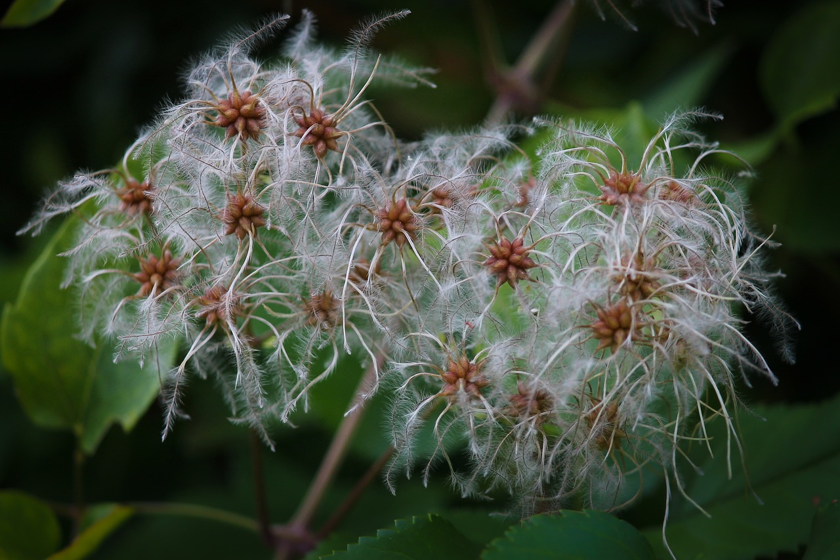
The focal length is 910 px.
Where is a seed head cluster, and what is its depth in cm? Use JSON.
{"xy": [428, 270], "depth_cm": 13.4}
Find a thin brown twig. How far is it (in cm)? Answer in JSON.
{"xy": [260, 492], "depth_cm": 16.5}
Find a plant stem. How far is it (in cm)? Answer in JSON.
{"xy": [335, 452], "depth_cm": 17.8}
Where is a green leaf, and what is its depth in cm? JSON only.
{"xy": [414, 542], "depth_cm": 13.9}
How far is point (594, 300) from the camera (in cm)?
13.2
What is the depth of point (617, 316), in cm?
13.1
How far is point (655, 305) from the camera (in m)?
0.13
